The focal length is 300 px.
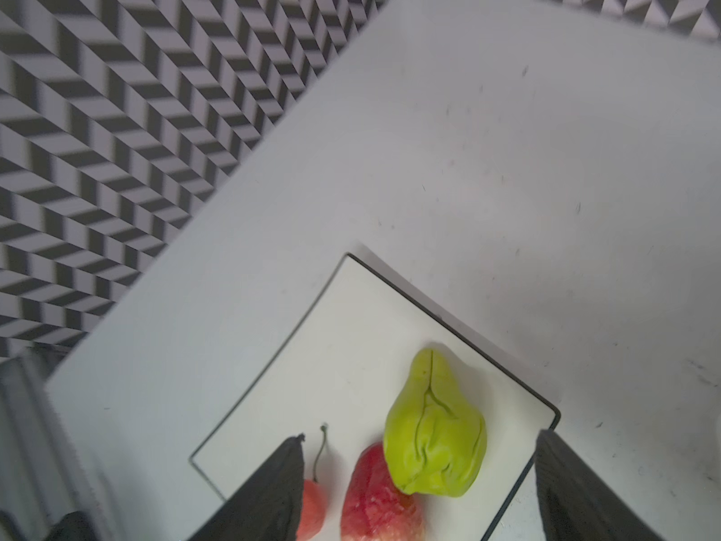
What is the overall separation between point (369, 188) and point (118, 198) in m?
0.314

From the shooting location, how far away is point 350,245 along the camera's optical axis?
12.27 inches

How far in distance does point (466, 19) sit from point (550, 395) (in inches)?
16.46

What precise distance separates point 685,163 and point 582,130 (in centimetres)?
8.7

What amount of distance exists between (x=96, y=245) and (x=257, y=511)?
1.533 feet

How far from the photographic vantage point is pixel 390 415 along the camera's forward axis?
0.673ft

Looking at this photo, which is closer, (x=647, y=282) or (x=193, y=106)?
(x=647, y=282)

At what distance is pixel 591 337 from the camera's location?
0.699 feet

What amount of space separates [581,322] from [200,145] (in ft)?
1.578

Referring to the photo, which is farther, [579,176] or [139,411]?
[139,411]

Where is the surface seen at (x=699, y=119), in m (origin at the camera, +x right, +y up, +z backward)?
(0.307, 0.129, -0.243)

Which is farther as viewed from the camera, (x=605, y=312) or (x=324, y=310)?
(x=324, y=310)

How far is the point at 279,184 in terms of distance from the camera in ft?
1.228

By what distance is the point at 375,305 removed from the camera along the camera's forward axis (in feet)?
0.919

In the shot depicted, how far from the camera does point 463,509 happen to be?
0.205 metres

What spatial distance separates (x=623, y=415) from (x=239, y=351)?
32.5 cm

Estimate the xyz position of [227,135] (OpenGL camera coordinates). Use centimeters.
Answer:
(-18.2, 17.5, -44.7)

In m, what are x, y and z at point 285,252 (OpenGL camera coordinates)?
(-0.078, 0.018, -0.336)

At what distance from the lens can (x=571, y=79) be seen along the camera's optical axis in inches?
11.77

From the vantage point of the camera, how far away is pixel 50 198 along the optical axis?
368 millimetres

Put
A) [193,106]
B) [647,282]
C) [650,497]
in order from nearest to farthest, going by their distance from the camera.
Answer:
1. [650,497]
2. [647,282]
3. [193,106]

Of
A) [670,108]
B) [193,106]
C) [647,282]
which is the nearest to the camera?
[647,282]

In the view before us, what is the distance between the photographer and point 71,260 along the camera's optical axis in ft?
1.339
